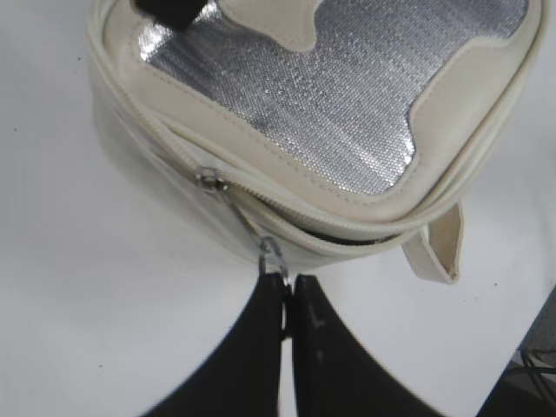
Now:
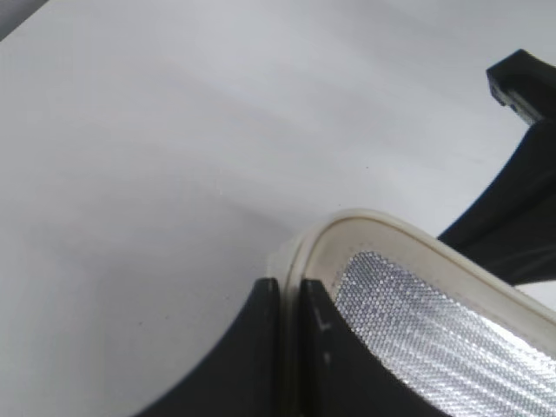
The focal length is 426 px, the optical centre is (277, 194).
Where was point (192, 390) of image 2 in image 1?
on the gripper
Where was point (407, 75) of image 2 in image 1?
out of view
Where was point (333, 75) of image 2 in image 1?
out of view
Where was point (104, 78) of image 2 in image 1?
out of view
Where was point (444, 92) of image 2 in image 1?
out of view
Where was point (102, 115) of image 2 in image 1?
out of view
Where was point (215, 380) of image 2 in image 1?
on the gripper
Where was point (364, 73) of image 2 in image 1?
out of view
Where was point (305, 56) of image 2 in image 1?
out of view
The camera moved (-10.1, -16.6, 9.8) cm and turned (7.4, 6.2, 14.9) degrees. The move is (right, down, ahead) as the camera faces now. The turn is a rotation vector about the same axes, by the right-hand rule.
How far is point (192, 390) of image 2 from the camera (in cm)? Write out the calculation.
In image 1: it moves with the camera, so can't triangulate
Depth ≈ 6.8 cm
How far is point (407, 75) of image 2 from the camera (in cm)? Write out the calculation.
In image 1: out of view, so can't triangulate
Depth ≈ 35.1 cm
